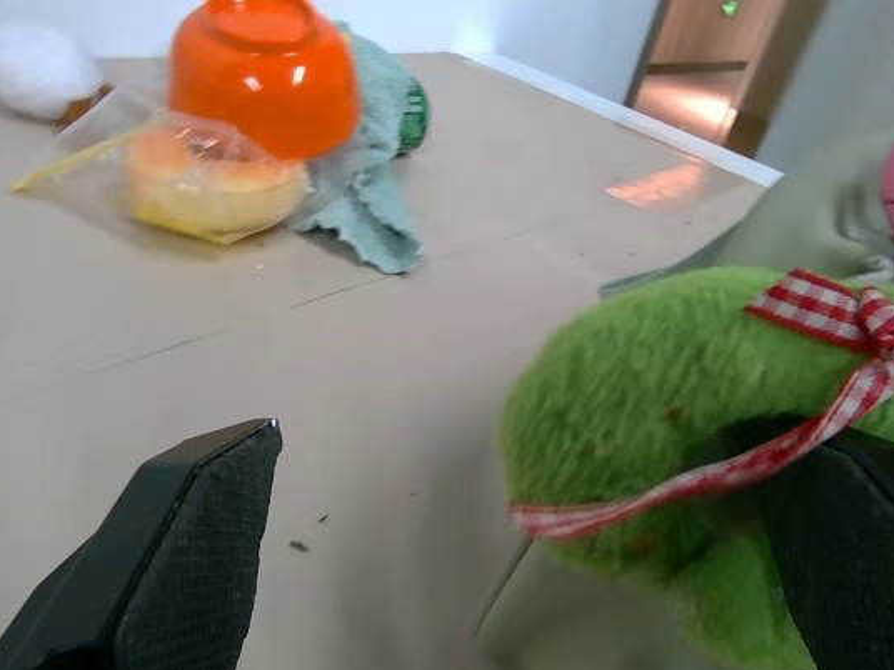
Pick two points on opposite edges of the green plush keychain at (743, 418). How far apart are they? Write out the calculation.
Actual size ≈ 5.6 cm
Edge pixels: (743, 269), (743, 667)
Size in pixels = 667 − 269 = 398 px
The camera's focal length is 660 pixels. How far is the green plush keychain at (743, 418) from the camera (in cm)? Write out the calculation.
Distance from the camera = focal length × actual size / size in pixels = 660 × 5.6 / 398 = 9.3 cm
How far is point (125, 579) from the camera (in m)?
0.06
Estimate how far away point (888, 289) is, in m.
0.10
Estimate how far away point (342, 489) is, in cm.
22.6
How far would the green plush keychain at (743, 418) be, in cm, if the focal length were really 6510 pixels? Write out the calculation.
Distance from the camera = focal length × actual size / size in pixels = 6510 × 5.6 / 398 = 91.6 cm
